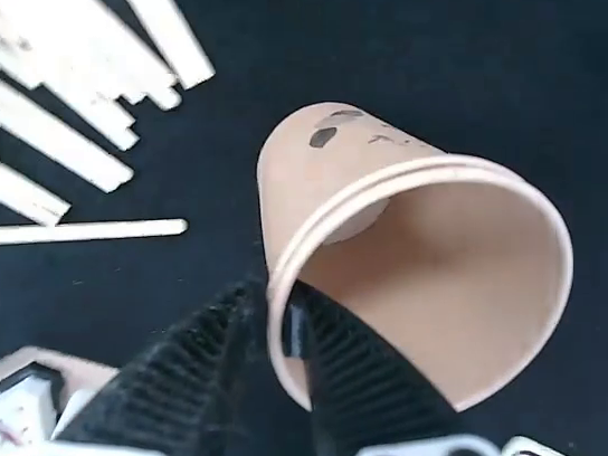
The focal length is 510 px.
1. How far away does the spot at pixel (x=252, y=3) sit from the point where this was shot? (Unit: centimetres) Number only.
20.0
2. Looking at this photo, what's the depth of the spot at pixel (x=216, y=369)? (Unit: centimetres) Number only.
10.1
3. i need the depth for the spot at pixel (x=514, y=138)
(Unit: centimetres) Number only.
23.4
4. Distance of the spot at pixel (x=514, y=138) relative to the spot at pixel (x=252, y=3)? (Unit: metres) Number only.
0.130
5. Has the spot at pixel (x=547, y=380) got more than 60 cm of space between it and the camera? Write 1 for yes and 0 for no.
0
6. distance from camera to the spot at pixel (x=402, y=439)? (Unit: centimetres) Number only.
8.6
